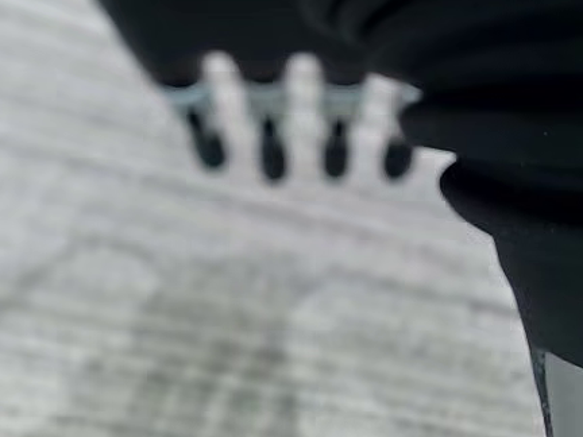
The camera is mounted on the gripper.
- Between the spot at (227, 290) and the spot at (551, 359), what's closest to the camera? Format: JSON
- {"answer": "spot at (551, 359)"}
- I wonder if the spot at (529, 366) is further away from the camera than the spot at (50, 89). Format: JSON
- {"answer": false}
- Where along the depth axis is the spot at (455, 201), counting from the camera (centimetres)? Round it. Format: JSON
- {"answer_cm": 8}
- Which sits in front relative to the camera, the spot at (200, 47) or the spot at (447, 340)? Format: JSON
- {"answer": "spot at (200, 47)"}
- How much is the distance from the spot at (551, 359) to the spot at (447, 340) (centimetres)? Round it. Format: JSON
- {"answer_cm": 17}
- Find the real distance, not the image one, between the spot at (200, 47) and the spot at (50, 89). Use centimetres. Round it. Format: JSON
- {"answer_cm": 22}
